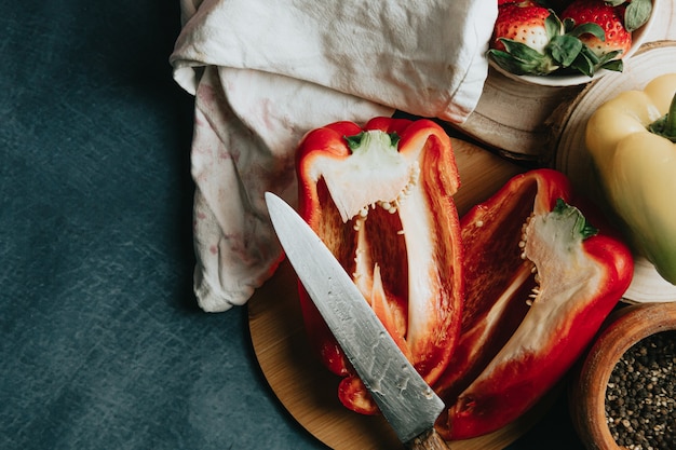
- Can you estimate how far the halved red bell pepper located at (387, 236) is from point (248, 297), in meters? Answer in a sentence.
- A straight line from point (248, 297) to the halved red bell pepper located at (387, 236) would be 0.072 meters long.
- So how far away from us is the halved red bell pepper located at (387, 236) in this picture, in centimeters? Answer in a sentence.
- The distance between the lens and the halved red bell pepper located at (387, 236) is 57.9 centimeters.
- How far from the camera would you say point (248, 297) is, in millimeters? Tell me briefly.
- Measured from the camera, point (248, 297) is 594 millimeters away.
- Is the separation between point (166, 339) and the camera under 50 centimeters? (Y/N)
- N
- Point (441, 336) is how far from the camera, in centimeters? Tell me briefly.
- Point (441, 336) sits 56.2 centimeters from the camera.
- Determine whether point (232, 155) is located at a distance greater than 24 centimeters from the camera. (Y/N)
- Y
